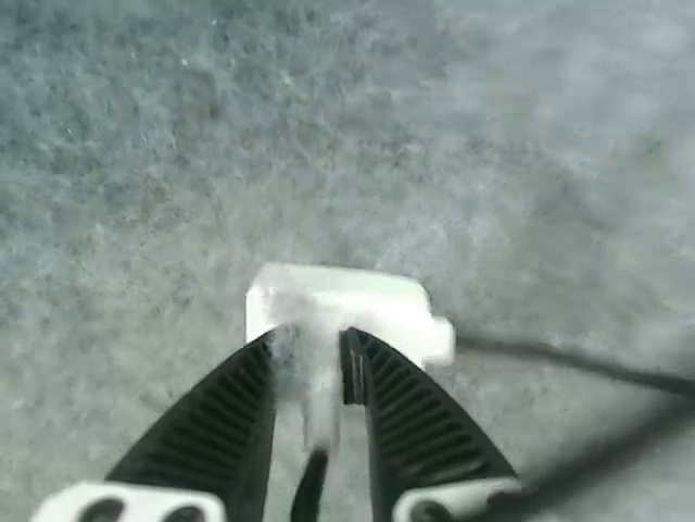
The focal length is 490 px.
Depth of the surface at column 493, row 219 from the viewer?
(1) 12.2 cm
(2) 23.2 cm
1
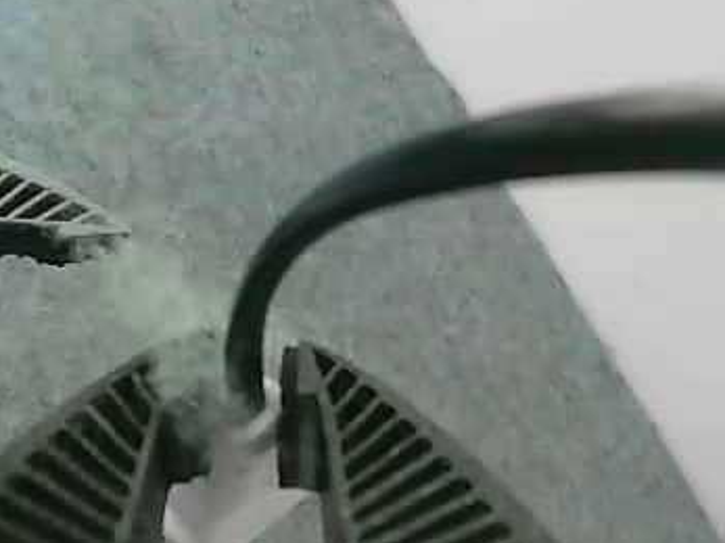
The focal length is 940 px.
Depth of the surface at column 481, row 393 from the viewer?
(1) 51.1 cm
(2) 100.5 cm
1
